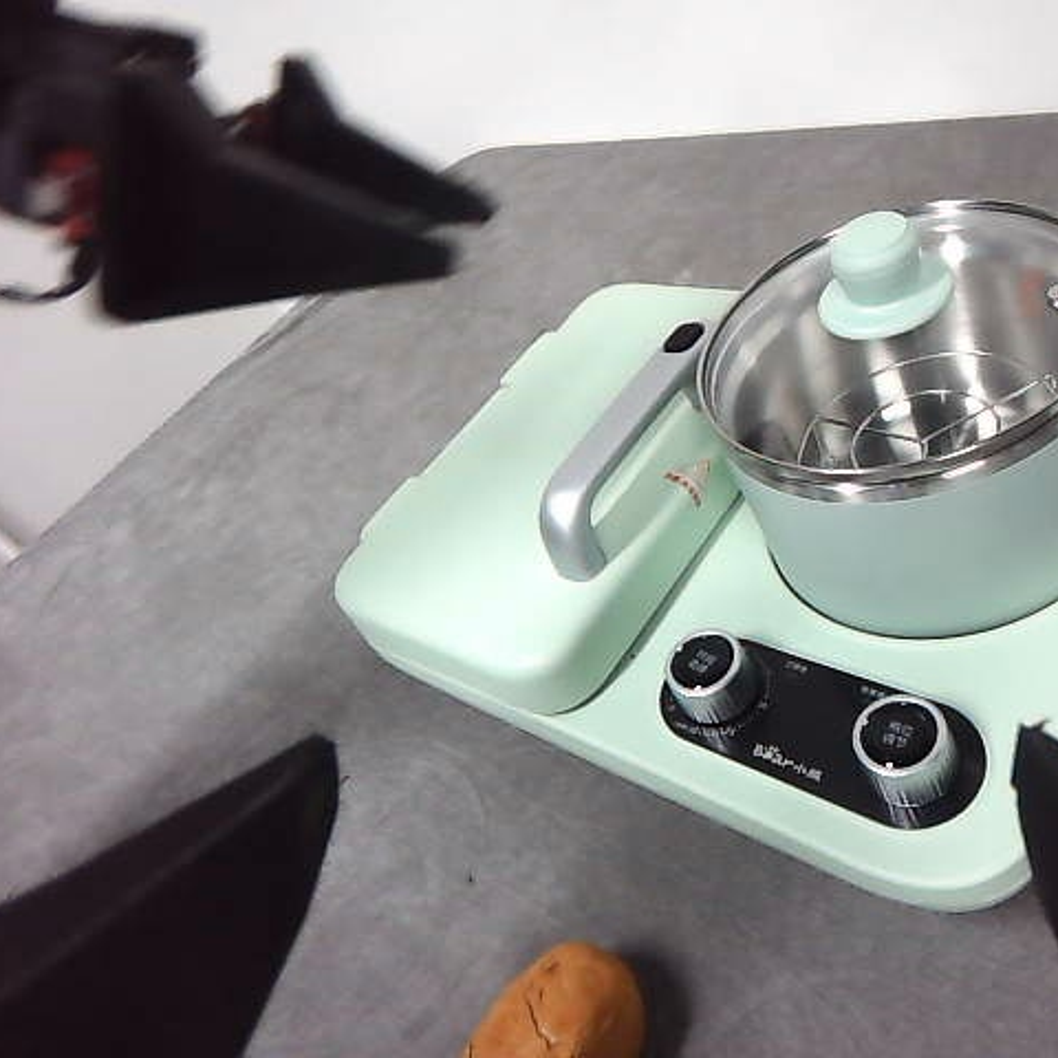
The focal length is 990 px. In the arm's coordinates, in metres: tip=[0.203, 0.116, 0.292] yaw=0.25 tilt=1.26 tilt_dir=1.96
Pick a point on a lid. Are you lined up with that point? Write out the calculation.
Lid: pixel (924, 342)
Where the gripper would land, going straight down: below the picture
Offset right in the picture ≈ 0.052 m
Offset up in the picture ≈ 0.240 m
Picture right, in the arm's axes = (cos(yaw), sin(yaw)) = (cos(0.25), sin(0.25)) = (0.969, 0.247)
Picture up, in the arm's axes = (-sin(yaw), cos(yaw)) = (-0.247, 0.969)
Move = offset right · picture right + offset up · picture up = 0.052 · (0.969, 0.247) + 0.240 · (-0.247, 0.969) = (-0.009, 0.245) m
New position = tip + move = (0.203, 0.116) + (-0.009, 0.245) = (0.194, 0.361) m
Length of the move = √((-0.009)² + 0.245²) = 0.245 m
Lined up (within 0.02 m)? 0.245 ≥ 0.02, so no
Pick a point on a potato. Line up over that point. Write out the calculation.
Potato: pixel (576, 1003)
Where the gripper would land, going straight down: below the picture
Offset right in the picture ≈ -0.128 m
Offset up in the picture ≈ 0.082 m
Picture right, in the arm's axes = (cos(yaw), sin(yaw)) = (cos(0.25), sin(0.25)) = (0.969, 0.247)
Picture up, in the arm's axes = (-sin(yaw), cos(yaw)) = (-0.247, 0.969)
Move = offset right · picture right + offset up · picture up = -0.128 · (0.969, 0.247) + 0.082 · (-0.247, 0.969) = (-0.144, 0.048) m
New position = tip + move = (0.203, 0.116) + (-0.144, 0.048) = (0.059, 0.164) m
Length of the move = √((-0.144)² + 0.048²) = 0.152 m
Lined up already (within 0.02 m)? 0.152 ≥ 0.02, so no
